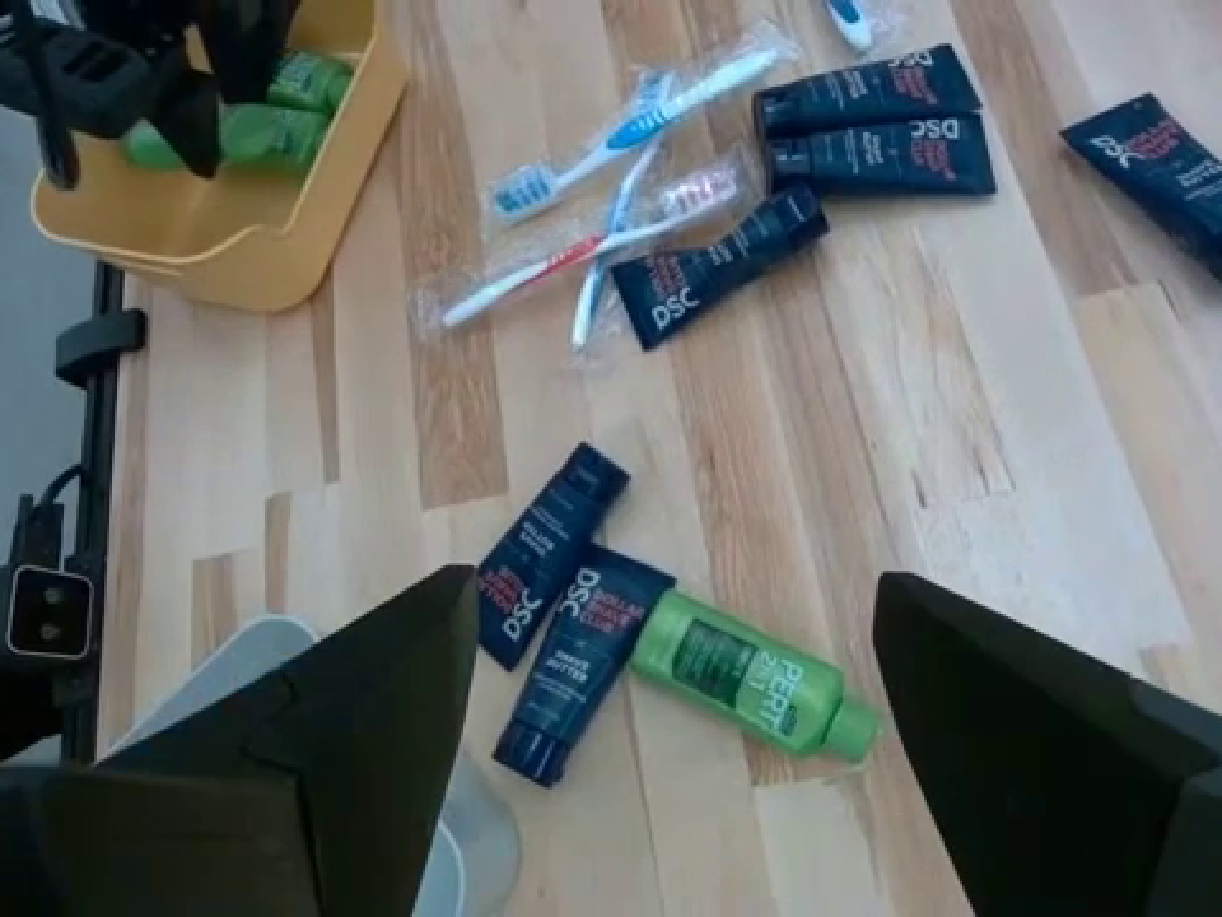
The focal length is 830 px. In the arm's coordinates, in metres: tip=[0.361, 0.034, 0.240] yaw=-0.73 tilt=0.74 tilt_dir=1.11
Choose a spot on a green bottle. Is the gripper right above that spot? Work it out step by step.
Green bottle: pixel (754, 678)
Going straight down, the gripper lands at: (773, 709)
Error right in the image: about -0.006 m
Error up in the image: about 0.012 m
Image right, in the arm's axes = (cos(yaw), sin(yaw)) = (cos(-0.73), sin(-0.73)) = (0.745, -0.667)
Image up, in the arm's axes = (-sin(yaw), cos(yaw)) = (0.667, 0.745)
Move = error right * image right + error up * image up = -0.006 * (0.745, -0.667) + 0.012 * (0.667, 0.745) = (0.004, 0.013) m
New position = tip + move = (0.361, 0.034) + (0.004, 0.013) = (0.365, 0.047) m
Length of the move = sqrt(0.004^2 + 0.013^2) = 0.014 m
Lined up (within 0.02 m)? 0.014 < 0.02, so yes
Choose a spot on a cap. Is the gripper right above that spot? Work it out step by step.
Cap: pixel (533, 752)
Going straight down, the gripper lands at: (773, 709)
Error right in the image: about -0.096 m
Error up in the image: about -0.016 m
Image right, in the arm's axes = (cos(yaw), sin(yaw)) = (cos(-0.73), sin(-0.73)) = (0.745, -0.667)
Image up, in the arm's axes = (-sin(yaw), cos(yaw)) = (0.667, 0.745)
Move = error right * image right + error up * image up = -0.096 * (0.745, -0.667) + (-0.016) * (0.667, 0.745) = (-0.082, 0.052) m
New position = tip + move = (0.361, 0.034) + (-0.082, 0.052) = (0.279, 0.086) m
Length of the move = sqrt((-0.082)^2 + 0.052^2) = 0.097 m
Lined up (within 0.02 m)? 0.097 >= 0.02, so no
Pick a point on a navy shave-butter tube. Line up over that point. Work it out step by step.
Navy shave-butter tube: pixel (528, 569)
Going straight down, the gripper lands at: (773, 709)
Error right in the image: about -0.104 m
Error up in the image: about 0.062 m
Image right, in the arm's axes = (cos(yaw), sin(yaw)) = (cos(-0.73), sin(-0.73)) = (0.745, -0.667)
Image up, in the arm's axes = (-sin(yaw), cos(yaw)) = (0.667, 0.745)
Move = error right * image right + error up * image up = -0.104 * (0.745, -0.667) + 0.062 * (0.667, 0.745) = (-0.036, 0.116) m
New position = tip + move = (0.361, 0.034) + (-0.036, 0.116) = (0.325, 0.150) m
Length of the move = sqrt((-0.036)^2 + 0.116^2) = 0.121 m
Lined up before moving (within 0.02 m)? 0.121 >= 0.02, so no
